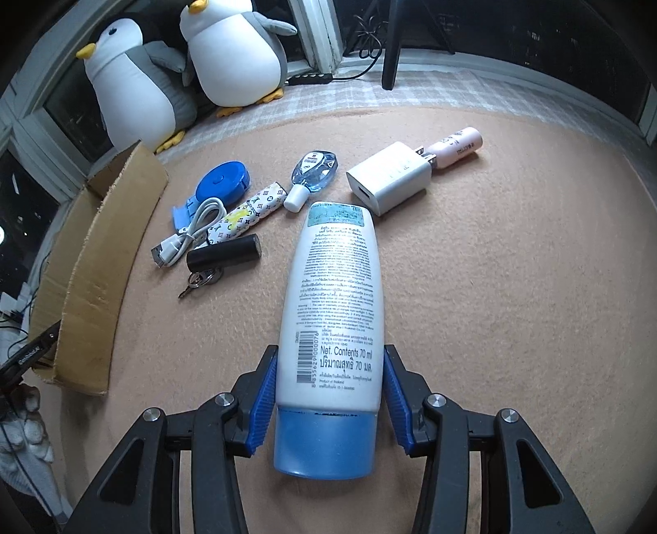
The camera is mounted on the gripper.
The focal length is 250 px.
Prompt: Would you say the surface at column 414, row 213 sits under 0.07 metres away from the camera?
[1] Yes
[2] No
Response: [2]

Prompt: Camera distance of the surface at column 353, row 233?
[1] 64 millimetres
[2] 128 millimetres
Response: [2]

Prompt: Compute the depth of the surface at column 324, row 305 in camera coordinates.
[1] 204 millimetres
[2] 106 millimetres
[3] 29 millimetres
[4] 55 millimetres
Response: [2]

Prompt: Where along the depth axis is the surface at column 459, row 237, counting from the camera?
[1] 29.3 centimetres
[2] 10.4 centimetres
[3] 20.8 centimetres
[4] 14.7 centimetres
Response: [4]

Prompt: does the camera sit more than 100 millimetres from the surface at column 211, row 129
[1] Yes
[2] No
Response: [1]

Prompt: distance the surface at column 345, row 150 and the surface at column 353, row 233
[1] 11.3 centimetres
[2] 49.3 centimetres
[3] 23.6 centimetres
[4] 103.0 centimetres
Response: [1]

